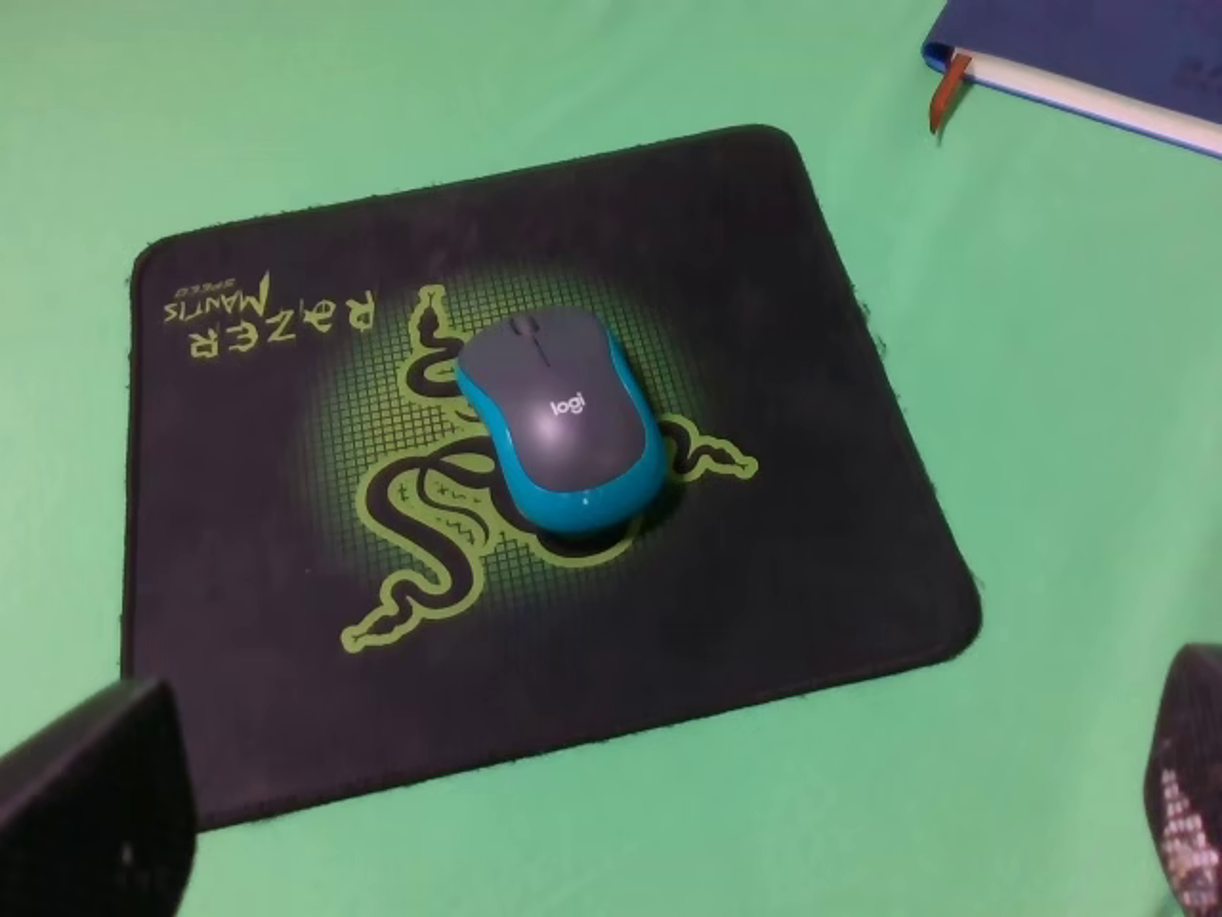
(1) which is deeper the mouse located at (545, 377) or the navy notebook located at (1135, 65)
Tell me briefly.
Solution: The farther one is the navy notebook.
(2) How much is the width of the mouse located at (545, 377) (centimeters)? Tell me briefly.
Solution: Roughly 5.1cm.
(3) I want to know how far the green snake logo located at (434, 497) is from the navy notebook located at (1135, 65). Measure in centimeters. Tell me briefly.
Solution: Somewhere around 31.8cm.
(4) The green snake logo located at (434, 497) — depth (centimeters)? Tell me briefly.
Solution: About 39.1cm.
